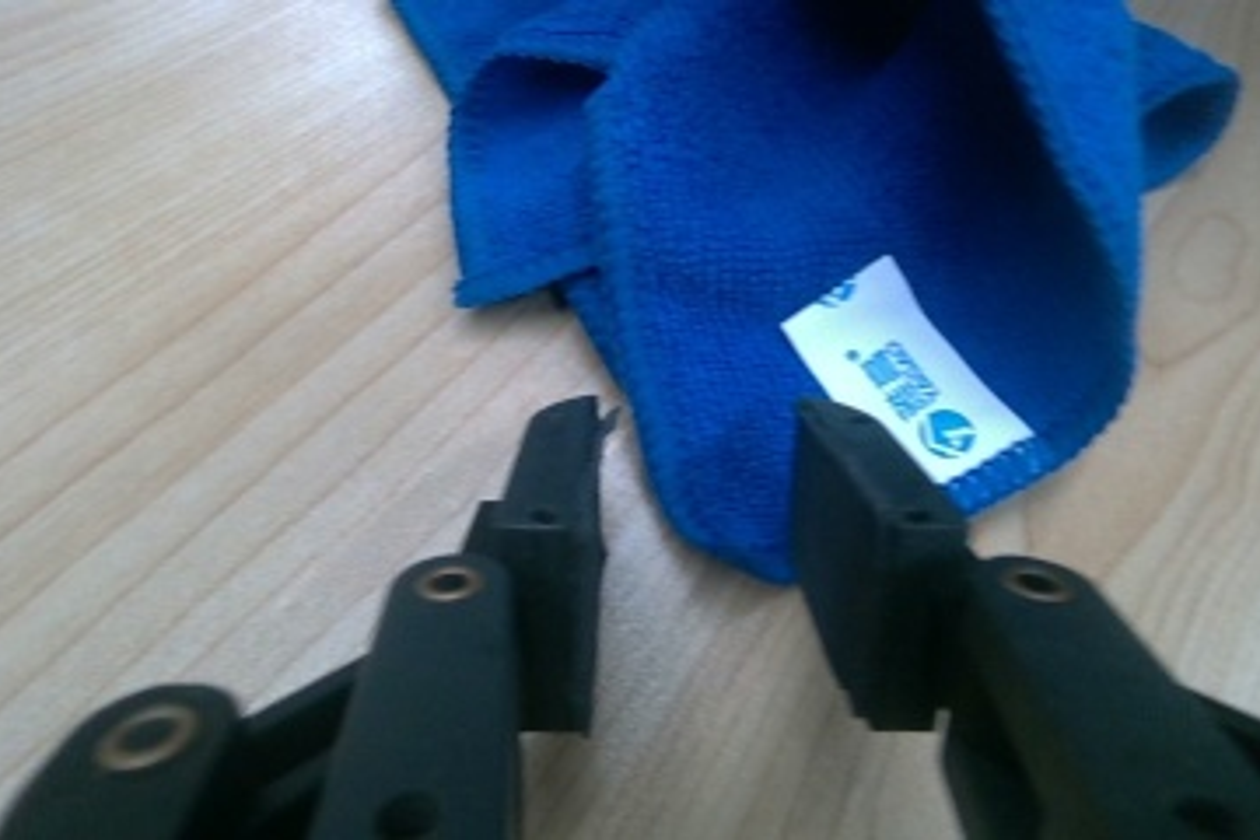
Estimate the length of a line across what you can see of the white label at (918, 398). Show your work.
True size ≈ 3.5 cm
Edges: (832, 291), (975, 468)
Apparent size = √((975 - 832)² + (468 - 291)²) = 228 px
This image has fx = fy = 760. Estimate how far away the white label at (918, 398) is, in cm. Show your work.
Depth = focal length × true size / apparent size = 760 × 3.5 / 228 = 11.7 cm
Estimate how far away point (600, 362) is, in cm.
12.6
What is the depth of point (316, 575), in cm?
10.8
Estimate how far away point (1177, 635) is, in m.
0.110
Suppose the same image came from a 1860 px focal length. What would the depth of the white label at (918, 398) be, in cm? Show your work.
Depth = focal length × true size / apparent size = 1860 × 3.5 / 228 = 28.6 cm
